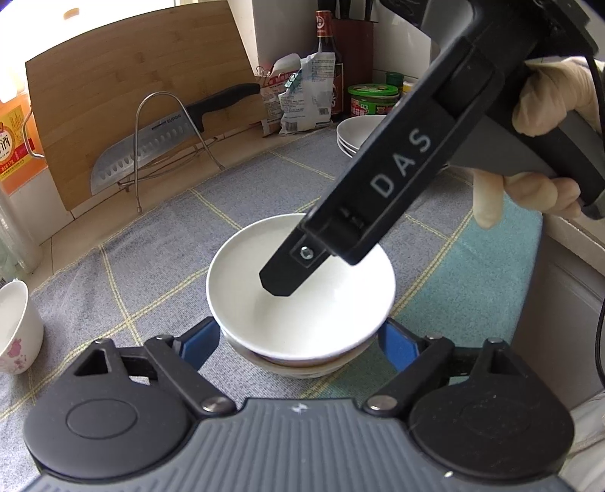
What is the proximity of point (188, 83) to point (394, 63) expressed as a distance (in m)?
0.444

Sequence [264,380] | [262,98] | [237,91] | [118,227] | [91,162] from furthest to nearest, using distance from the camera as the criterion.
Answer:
[262,98], [237,91], [118,227], [91,162], [264,380]

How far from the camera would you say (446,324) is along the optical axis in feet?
0.684

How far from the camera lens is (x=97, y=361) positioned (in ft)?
0.242

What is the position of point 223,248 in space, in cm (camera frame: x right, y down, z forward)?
(-4.8, -0.4, 17.4)

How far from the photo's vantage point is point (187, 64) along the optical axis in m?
0.332

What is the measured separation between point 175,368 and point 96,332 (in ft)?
0.700

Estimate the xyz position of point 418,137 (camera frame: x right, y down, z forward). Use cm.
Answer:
(2.9, -2.8, 6.0)

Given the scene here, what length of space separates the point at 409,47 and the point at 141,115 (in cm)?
53.5

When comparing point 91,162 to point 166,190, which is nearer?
point 91,162

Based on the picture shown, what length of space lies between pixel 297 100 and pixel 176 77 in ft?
0.731

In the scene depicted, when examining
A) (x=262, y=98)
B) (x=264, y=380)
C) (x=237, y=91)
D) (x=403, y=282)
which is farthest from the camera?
(x=262, y=98)

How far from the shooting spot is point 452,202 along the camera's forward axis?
325 mm

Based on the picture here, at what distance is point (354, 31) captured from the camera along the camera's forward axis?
1.439 feet

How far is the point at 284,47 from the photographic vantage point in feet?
1.565

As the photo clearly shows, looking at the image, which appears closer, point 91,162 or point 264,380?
point 264,380

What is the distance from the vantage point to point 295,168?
1.309 ft

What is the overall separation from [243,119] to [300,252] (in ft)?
1.270

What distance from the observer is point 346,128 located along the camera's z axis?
1.333 ft

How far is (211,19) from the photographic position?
0.327m

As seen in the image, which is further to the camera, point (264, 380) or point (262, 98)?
point (262, 98)

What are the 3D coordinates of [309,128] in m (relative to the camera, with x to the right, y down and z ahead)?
(0.019, -0.237, 0.495)

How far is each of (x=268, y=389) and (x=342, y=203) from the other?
0.159 metres
